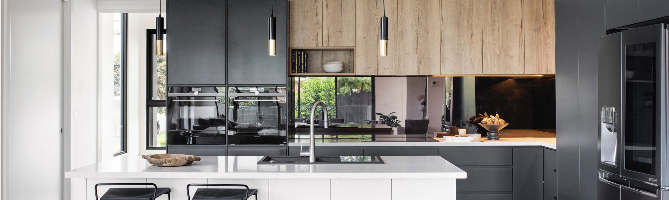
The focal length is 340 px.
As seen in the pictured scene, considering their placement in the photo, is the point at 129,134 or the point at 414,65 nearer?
the point at 414,65

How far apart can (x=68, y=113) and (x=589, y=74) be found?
4459 mm

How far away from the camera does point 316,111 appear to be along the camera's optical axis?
3.83 metres

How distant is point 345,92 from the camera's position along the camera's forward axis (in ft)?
12.5

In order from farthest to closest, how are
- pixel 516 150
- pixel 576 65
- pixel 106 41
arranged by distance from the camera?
pixel 106 41, pixel 516 150, pixel 576 65

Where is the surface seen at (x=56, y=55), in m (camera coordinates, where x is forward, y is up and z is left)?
(3.22, 0.42, 2.62)

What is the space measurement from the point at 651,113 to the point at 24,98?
14.4 ft

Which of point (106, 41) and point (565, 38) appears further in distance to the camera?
point (106, 41)

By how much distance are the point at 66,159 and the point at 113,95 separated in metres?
1.33

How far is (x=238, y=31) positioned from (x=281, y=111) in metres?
0.89

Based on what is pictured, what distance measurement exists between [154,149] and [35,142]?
191cm

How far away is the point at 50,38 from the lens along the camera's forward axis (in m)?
3.14

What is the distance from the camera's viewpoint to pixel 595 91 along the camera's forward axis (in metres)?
2.27

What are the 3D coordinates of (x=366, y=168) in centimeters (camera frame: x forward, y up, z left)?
(204, -41, -19)

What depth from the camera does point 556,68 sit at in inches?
107

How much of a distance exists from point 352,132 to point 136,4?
272 cm

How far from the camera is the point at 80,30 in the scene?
3.43 metres

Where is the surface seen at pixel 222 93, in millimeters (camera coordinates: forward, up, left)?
(3377, 66, 1108)

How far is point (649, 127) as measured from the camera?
5.81ft

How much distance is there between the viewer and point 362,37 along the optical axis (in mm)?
3547

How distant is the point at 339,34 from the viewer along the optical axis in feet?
11.7

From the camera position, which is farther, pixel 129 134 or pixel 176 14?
pixel 129 134

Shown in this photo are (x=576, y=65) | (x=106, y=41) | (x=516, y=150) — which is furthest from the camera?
(x=106, y=41)
